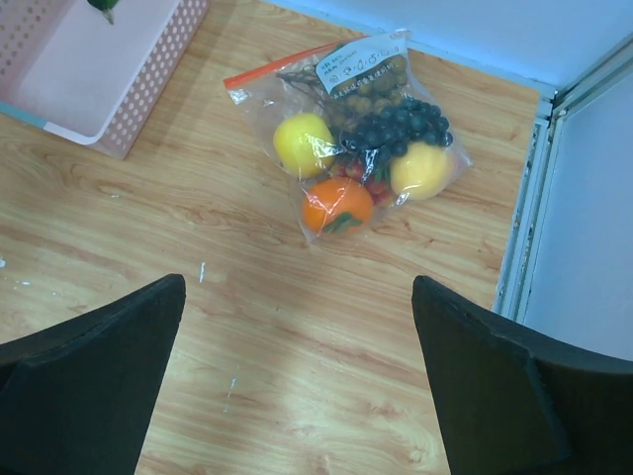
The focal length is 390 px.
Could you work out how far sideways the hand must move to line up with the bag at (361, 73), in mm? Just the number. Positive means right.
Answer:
65
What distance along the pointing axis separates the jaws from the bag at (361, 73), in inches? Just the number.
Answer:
14.6
